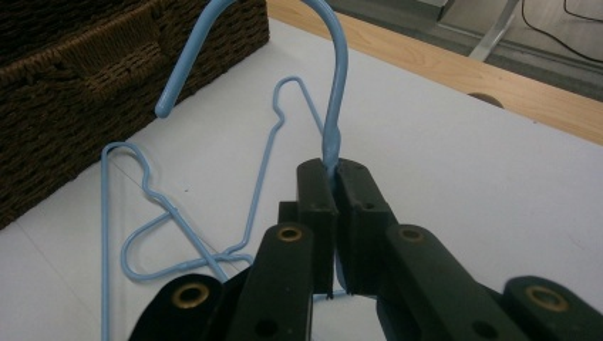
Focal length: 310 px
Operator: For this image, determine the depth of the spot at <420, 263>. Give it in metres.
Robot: 0.061 metres
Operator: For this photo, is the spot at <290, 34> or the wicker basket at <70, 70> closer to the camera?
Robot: the wicker basket at <70, 70>
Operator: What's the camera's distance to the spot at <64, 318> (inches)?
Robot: 9.0 inches
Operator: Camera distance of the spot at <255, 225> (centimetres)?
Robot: 26.7 centimetres
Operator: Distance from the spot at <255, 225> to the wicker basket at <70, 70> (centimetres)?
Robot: 19.5 centimetres
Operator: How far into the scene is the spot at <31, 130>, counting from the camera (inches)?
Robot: 9.9 inches
